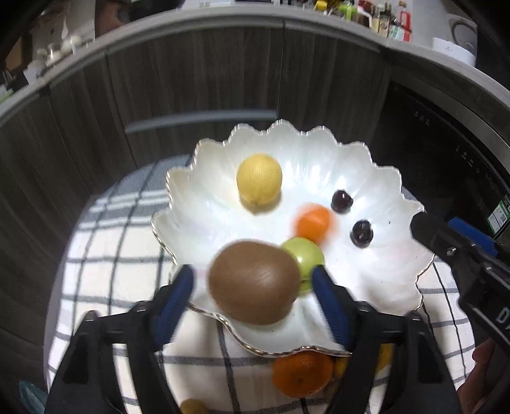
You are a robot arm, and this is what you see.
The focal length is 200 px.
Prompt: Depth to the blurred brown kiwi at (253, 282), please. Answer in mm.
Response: Approximately 106 mm.

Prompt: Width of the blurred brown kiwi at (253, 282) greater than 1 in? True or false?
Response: True.

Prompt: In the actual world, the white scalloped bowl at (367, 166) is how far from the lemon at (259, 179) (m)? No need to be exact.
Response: Approximately 0.16 m.

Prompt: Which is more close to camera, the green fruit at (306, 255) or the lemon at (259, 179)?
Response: The green fruit.

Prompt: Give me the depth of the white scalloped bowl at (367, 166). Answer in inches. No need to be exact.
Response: Approximately 9 in.

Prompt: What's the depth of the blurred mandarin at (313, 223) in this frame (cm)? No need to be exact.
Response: Approximately 17 cm.

